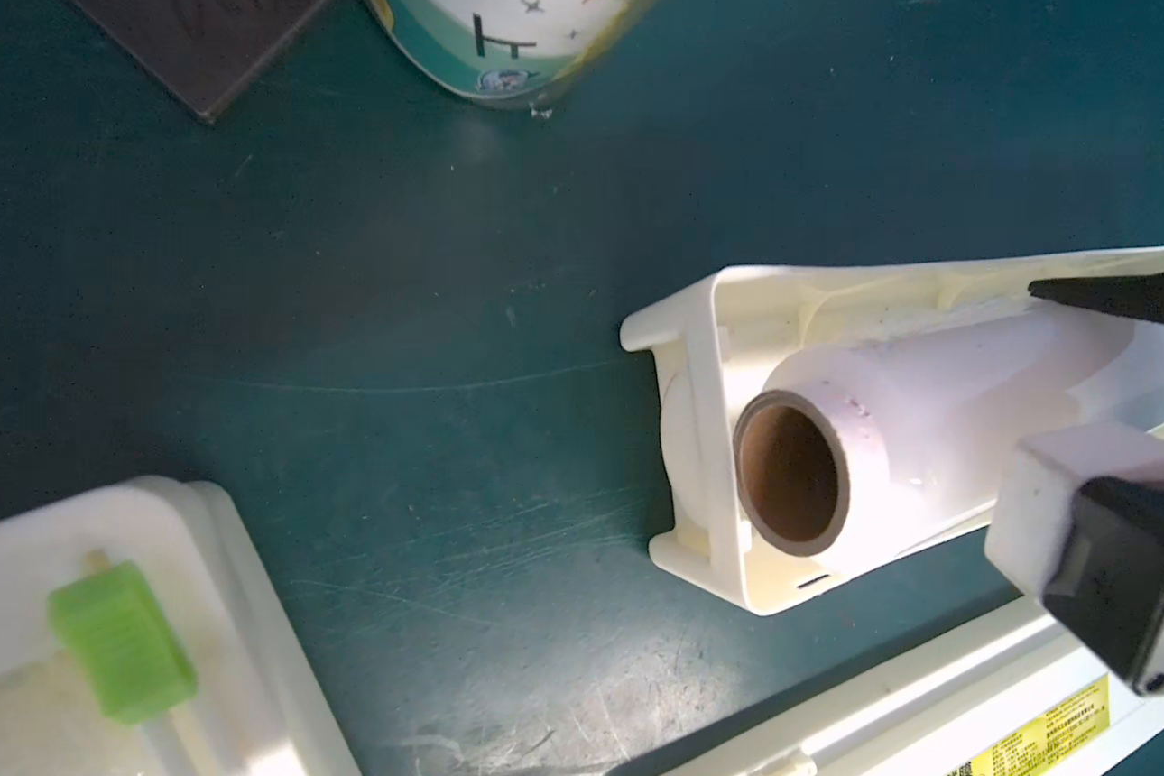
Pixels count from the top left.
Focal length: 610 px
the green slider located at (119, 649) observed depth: 9 cm
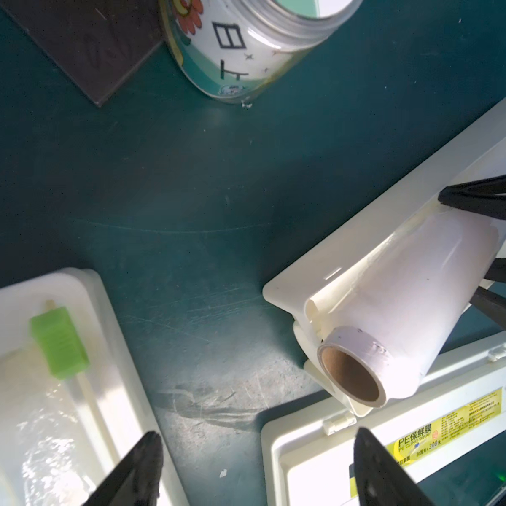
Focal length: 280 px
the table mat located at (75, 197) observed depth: 16 cm
